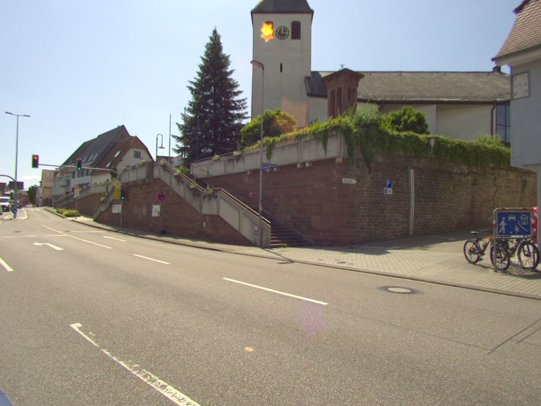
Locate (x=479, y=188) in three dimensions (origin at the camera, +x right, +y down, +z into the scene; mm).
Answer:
(12690, -876, 21820)

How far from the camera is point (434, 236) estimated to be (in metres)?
18.8

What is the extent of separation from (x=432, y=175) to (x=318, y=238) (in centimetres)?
752

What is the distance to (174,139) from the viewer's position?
33.8 metres

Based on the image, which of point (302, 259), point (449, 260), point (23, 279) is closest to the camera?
point (23, 279)

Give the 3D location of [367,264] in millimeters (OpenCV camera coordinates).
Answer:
(2998, 1844, 10966)

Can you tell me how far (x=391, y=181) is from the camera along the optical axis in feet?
58.8

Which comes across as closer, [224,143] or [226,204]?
[226,204]

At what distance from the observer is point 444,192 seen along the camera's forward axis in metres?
19.9

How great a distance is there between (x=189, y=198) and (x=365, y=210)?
430 inches

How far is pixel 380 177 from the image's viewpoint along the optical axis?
696 inches

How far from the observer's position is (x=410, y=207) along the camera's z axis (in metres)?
18.5

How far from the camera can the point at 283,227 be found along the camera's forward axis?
753 inches

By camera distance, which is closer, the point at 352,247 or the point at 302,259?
the point at 302,259

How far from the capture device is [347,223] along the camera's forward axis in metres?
16.3

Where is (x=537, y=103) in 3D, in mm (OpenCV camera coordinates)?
(7397, -2667, 9984)

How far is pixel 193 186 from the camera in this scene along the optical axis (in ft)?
70.4

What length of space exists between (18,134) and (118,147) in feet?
84.9

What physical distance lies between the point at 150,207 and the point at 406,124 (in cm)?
2041

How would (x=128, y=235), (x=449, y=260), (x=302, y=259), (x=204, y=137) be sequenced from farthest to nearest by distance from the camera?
1. (x=204, y=137)
2. (x=128, y=235)
3. (x=302, y=259)
4. (x=449, y=260)

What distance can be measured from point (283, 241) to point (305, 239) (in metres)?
1.38

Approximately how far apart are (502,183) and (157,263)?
2259cm

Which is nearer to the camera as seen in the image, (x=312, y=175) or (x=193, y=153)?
(x=312, y=175)
